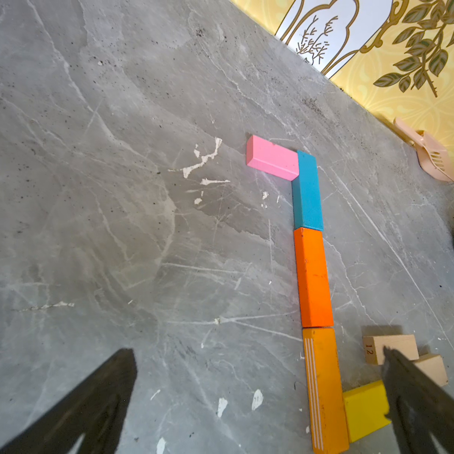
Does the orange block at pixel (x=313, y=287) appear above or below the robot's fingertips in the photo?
The orange block at pixel (x=313, y=287) appears above the robot's fingertips in the photo.
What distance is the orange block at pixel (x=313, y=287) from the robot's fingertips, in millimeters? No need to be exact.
About 159 mm.
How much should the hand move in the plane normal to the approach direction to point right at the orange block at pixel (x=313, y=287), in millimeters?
Aligning the claw with the orange block at pixel (x=313, y=287) in gripper coordinates takes 57 mm right and 76 mm down.
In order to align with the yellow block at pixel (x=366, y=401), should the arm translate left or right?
My answer: right.
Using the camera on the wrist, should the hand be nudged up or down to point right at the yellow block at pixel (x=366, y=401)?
It has to go down to point at the yellow block at pixel (x=366, y=401).
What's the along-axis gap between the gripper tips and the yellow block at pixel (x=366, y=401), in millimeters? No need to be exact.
75 mm.
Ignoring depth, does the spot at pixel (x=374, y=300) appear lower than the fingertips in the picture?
No.
